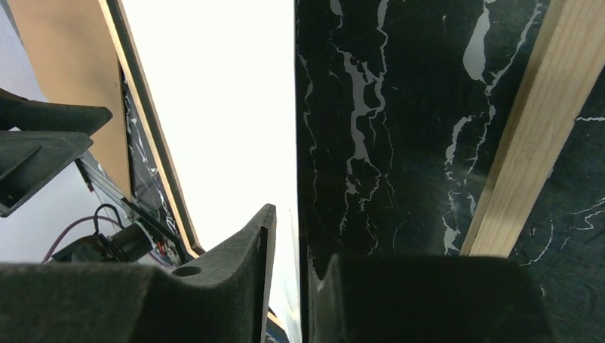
From where the camera stands, is the spot at pixel column 112, row 287 or the spot at pixel column 577, row 170 closer?
Answer:
the spot at pixel column 112, row 287
Say the depth of the spot at pixel column 383, row 208.
Answer:
around 20.3 centimetres
Could you check which is nearer to the camera, the spot at pixel column 345, row 194 or the spot at pixel column 1, row 125?
Answer:
the spot at pixel column 345, row 194
Range to the spot at pixel column 565, row 212?
Answer:
around 13.7 centimetres
i need the depth for the spot at pixel column 430, row 112
Answer:
around 15.4 centimetres
